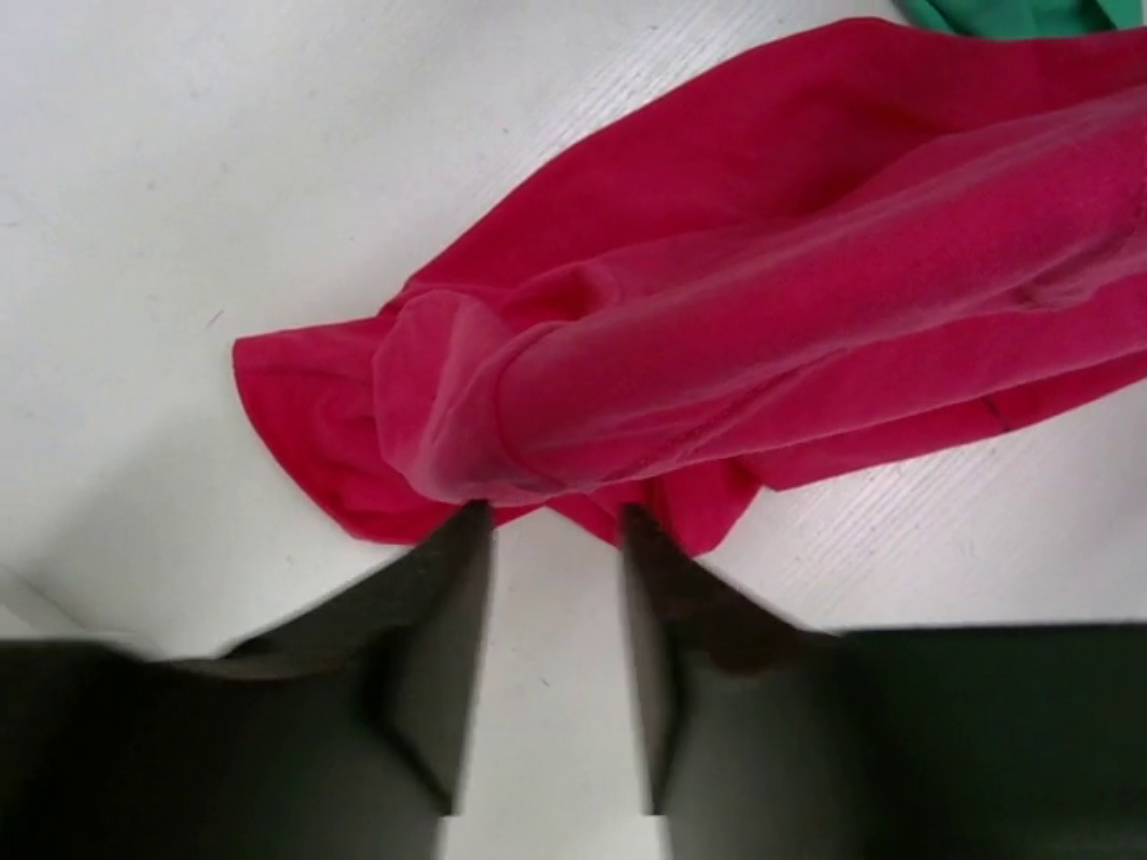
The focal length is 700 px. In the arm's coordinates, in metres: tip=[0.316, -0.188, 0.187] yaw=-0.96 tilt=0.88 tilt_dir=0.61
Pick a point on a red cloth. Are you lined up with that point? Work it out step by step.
Red cloth: at (909, 171)
Spot straight below the gripper: (565, 472)
Gap right in the image ≈ 0.141 m
Gap up in the image ≈ 0.123 m
Image right, in the arm's axes = (cos(yaw), sin(yaw)) = (cos(-0.96), sin(-0.96)) = (0.574, -0.819)
Image up, in the arm's axes = (-sin(yaw), cos(yaw)) = (0.819, 0.574)
Move = gap right · image right + gap up · image up = 0.141 · (0.574, -0.819) + 0.123 · (0.819, 0.574) = (0.182, -0.045) m
Target = tip + move = (0.316, -0.188) + (0.182, -0.045) = (0.498, -0.233) m
Distance to move = √(0.182² + (-0.045)²) = 0.187 m
Lined up (within 0.02 m)? 0.187 ≥ 0.02, so no
